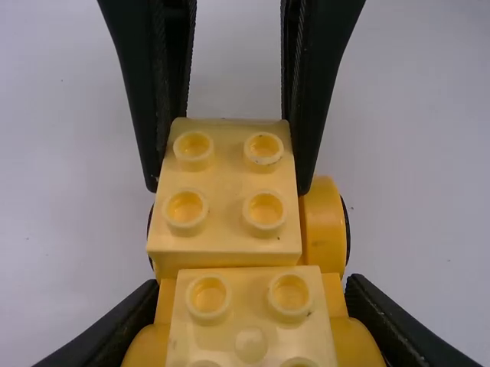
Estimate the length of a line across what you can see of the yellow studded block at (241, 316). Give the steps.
True span ≈ 3.1 cm
Endpoints: (172, 316), (328, 316)
Span in the image = 328 − 172 = 156 px
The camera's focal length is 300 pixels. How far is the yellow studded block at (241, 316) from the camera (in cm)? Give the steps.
Depth = focal length × true span ÷ span in the image = 300 × 3.1 ÷ 156 = 6.0 cm
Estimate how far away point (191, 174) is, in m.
0.070
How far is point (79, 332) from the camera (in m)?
0.097
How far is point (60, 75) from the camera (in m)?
0.189
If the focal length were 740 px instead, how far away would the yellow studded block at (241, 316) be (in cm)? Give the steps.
Depth = focal length × true span ÷ span in the image = 740 × 3.1 ÷ 156 = 14.7 cm
